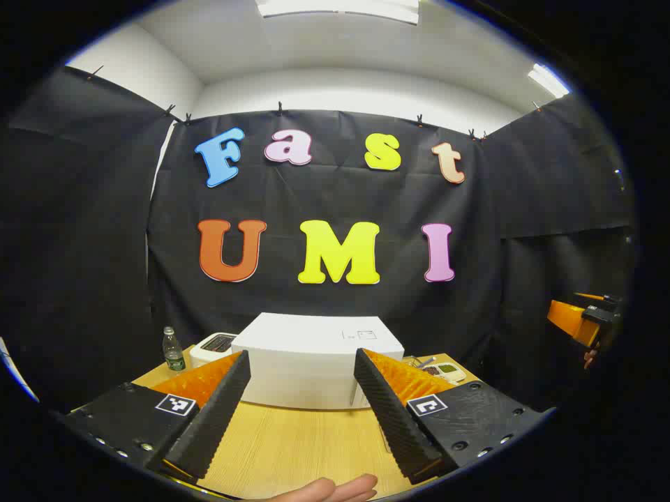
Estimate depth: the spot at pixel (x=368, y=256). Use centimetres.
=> 92.2 centimetres, roughly.
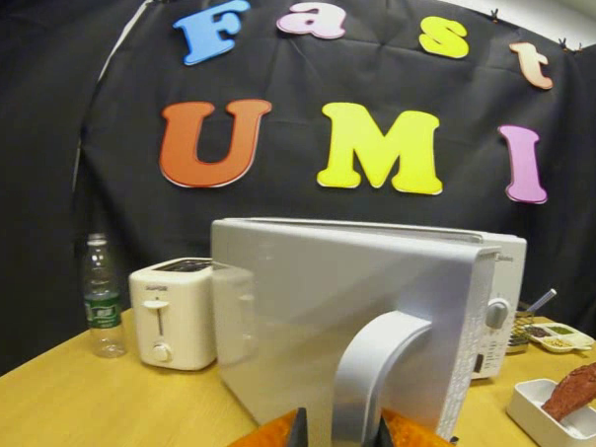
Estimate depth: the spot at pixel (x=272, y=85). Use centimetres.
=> 84.1 centimetres, roughly.
